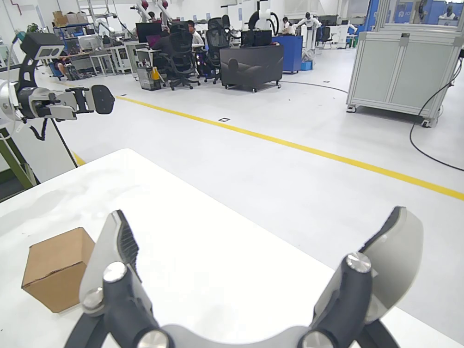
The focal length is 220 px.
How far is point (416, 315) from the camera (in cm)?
84.4
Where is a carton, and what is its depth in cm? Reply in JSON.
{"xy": [57, 269], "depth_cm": 28.8}
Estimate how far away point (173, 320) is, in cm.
31.2
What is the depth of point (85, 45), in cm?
283.3
